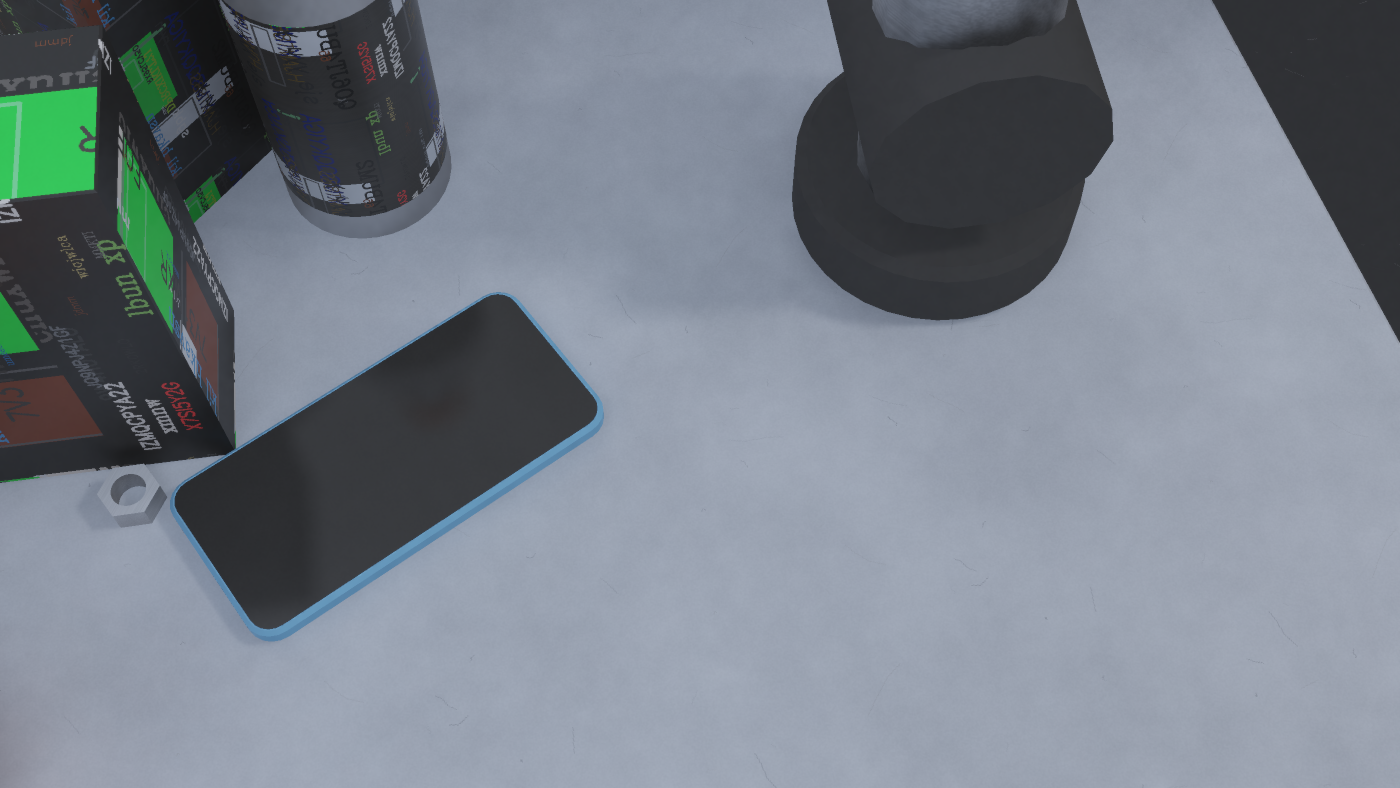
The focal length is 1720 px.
* **d(the nut located at (x=125, y=482), the phone located at (x=384, y=464)):** 9 cm
* **the nut_width:** 2 cm
* **the phone longest visible dimension:** 15 cm
